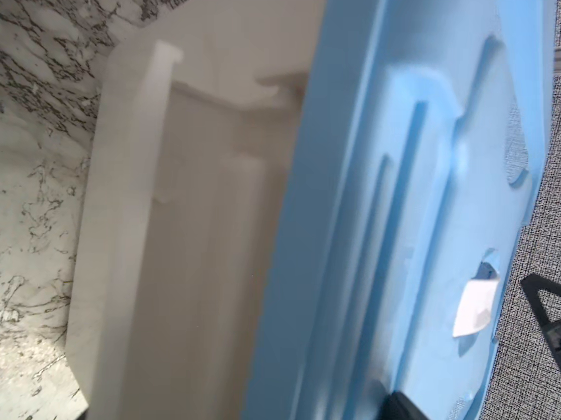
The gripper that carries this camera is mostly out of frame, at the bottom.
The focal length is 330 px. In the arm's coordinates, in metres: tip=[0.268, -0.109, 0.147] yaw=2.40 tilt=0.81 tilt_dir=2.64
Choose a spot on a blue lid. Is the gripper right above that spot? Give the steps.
Blue lid: at (401, 132)
Where the gripper would land: (243, 415)
Error right in the image ≈ 0.015 m
Error up in the image ≈ 0.074 m
Image right, in the arm's axes = (cos(yaw), sin(yaw)) = (cos(2.40), sin(2.40)) = (-0.737, 0.675)
Image up, in the arm's axes = (-sin(yaw), cos(yaw)) = (-0.675, -0.737)
Move = error right × image right + error up × image up = 0.015 × (-0.737, 0.675) + 0.074 × (-0.675, -0.737) = (-0.061, -0.044) m
Goal = tip + move = (0.268, -0.109) + (-0.061, -0.044) = (0.207, -0.153) m
Length of the move = √((-0.061)² + (-0.044)²) = 0.075 m
Lined up (within 0.02 m)? 0.075 ≥ 0.02, so no
